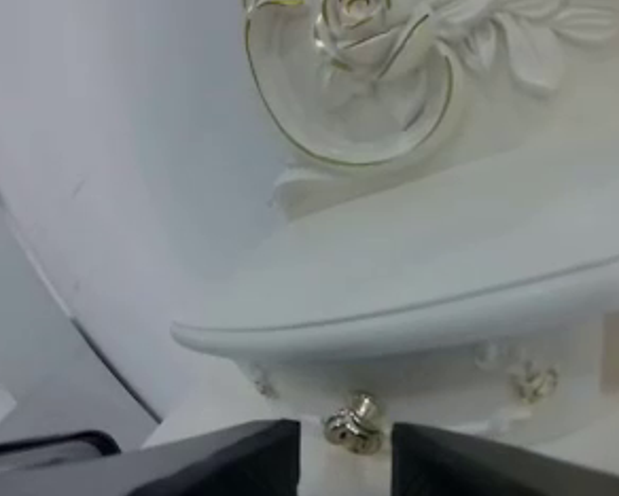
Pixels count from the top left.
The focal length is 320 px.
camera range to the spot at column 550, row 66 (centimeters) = 12.4
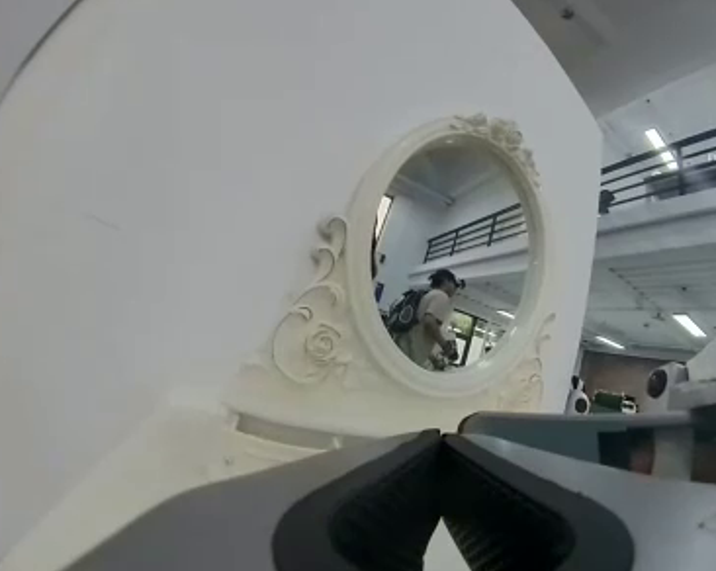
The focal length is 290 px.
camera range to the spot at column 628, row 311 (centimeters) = 356.8
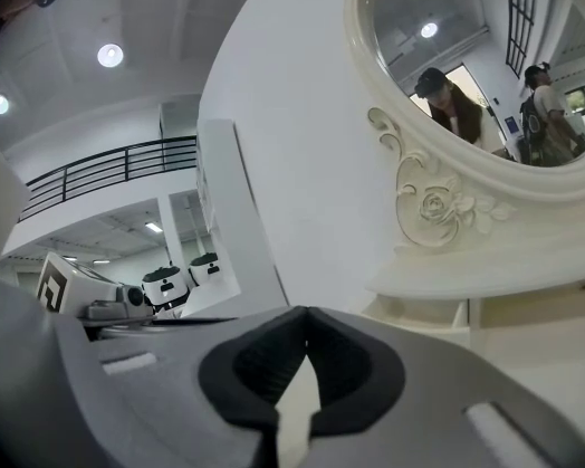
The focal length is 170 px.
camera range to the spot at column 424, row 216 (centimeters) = 25.0
